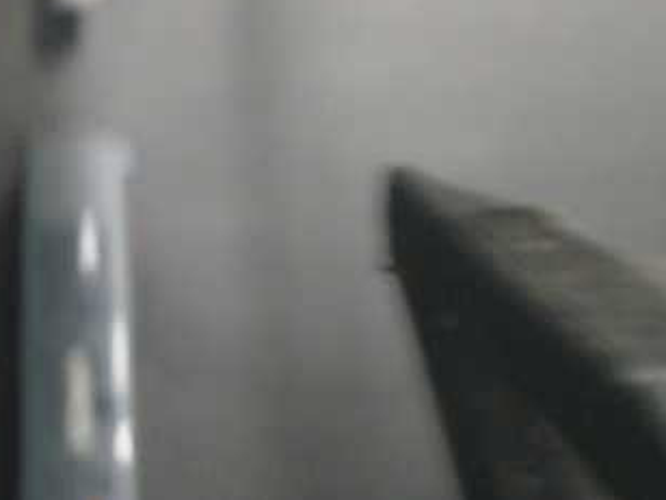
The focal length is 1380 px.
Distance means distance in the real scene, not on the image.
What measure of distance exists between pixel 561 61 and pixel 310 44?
0.068 meters

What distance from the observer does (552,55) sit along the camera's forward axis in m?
0.365

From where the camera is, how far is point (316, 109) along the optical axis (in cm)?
33.8

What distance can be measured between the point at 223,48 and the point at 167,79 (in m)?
0.018

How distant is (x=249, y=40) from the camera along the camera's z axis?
342 mm

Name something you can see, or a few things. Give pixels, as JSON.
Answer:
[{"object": "hub", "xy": [76, 369]}]

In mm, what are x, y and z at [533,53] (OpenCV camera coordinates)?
(52, -52, 364)

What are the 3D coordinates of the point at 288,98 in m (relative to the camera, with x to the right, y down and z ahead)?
(-0.011, -0.037, 0.338)

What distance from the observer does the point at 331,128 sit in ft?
1.105

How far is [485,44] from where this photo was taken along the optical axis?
0.361m

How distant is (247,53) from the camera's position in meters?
0.340

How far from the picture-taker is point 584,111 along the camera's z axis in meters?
0.359

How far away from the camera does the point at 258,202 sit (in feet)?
1.057
